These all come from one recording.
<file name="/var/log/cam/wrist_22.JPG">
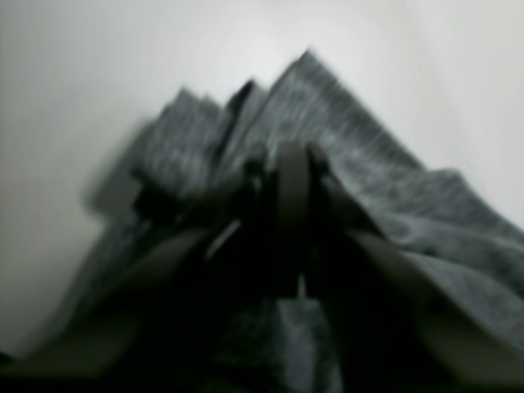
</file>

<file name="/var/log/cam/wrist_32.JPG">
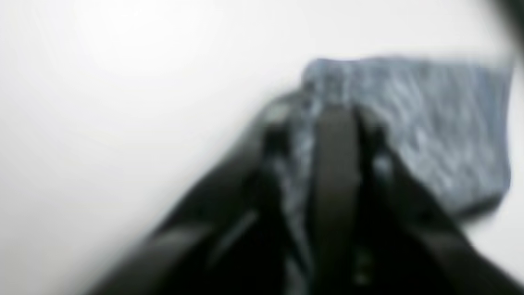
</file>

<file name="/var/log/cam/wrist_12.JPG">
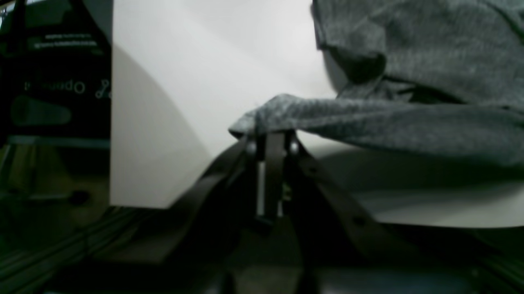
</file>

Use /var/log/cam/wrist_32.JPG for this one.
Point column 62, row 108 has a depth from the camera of 11.3 cm.
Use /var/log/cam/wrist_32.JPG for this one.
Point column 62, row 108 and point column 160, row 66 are 2.4 cm apart.
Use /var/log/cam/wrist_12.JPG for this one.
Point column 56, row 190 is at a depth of 113.6 cm.
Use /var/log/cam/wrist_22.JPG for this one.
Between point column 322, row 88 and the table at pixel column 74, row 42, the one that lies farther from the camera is point column 322, row 88.
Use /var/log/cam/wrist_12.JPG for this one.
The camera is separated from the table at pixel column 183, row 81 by 26.7 cm.
